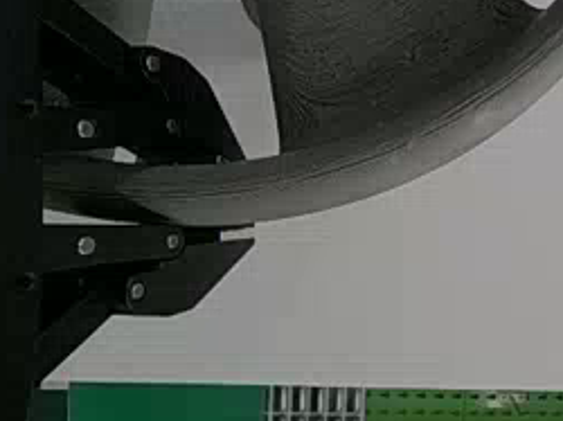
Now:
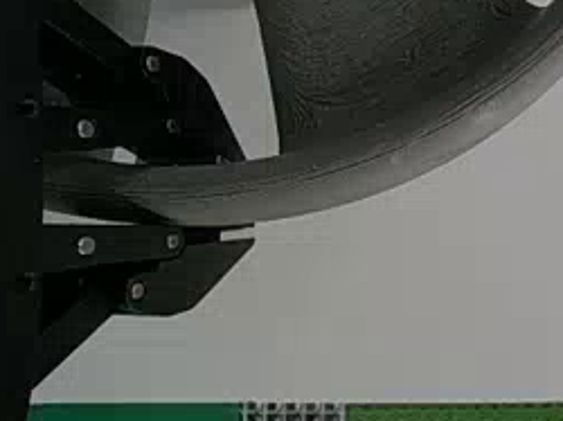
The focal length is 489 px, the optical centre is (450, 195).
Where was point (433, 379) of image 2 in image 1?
[459, 368]
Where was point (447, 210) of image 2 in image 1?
[472, 222]
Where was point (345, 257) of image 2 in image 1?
[386, 262]
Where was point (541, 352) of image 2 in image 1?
[553, 346]
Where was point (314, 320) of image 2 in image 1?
[358, 315]
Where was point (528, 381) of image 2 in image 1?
[541, 371]
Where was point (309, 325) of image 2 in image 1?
[354, 319]
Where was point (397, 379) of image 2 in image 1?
[428, 367]
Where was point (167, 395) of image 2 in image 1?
[234, 377]
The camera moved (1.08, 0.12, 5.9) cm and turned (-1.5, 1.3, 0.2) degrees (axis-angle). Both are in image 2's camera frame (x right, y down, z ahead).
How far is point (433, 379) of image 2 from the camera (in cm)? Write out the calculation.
Same point in image 1: (459, 368)
Lens distortion: small
With the camera's turn undone = (459, 368) rotated by (1.5, -1.3, -0.2) degrees = (448, 354)
Parallax in y = 354 - 379 = -25 px
Pixels from centre = 354 - 195 = 159 px
Depth = (focal length × move down - pixels from centre × move ahead) / parallax = (489 × 0.12 - 159 × 5.9) / (-25) = (58.68 - 938.1) / (-25) = -879.42 / (-25) = 35.2 cm
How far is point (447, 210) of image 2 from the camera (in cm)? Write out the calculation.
Same point in image 1: (472, 222)
Lens distortion: small
With the camera's turn undone = (472, 222) rotated by (1.5, -1.3, -0.2) degrees = (461, 209)
Parallax in x = 461 - 447 = 14 px
Pixels from centre = 461 - 450 = 11 px
Depth = (focal length × move right - pixels from centre × move ahead) / parallax = (489 × 1.08 - 11 × 5.9) / 14 = (528.12 - 64.9) / 14 = 463.22 / 14 = 33.1 cm
